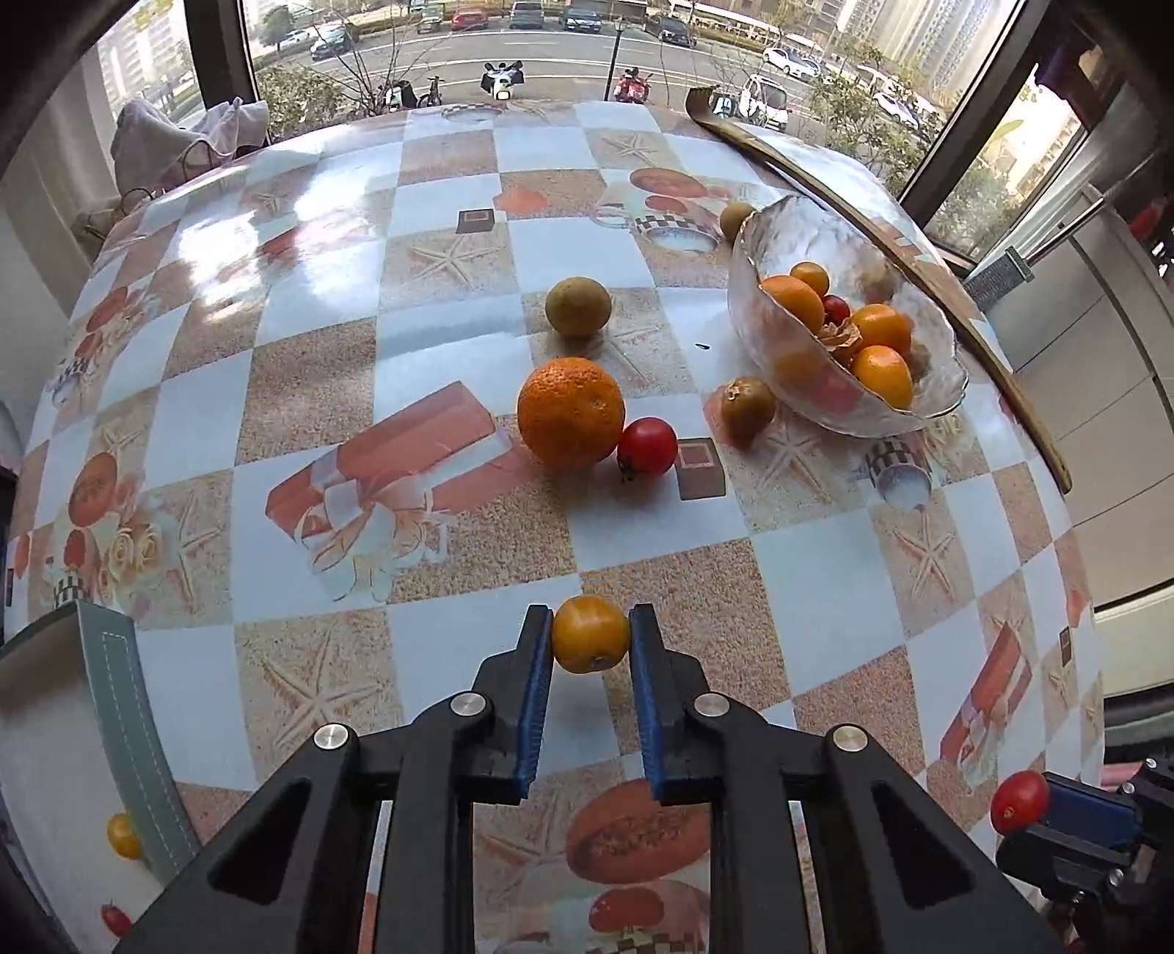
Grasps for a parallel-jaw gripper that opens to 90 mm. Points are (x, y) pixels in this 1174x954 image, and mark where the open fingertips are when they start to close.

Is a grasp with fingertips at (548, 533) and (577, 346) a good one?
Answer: Yes

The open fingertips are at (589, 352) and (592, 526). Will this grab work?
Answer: Yes

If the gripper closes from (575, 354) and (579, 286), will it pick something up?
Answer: Yes

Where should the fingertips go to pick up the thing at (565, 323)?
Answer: [[527, 313], [625, 318]]

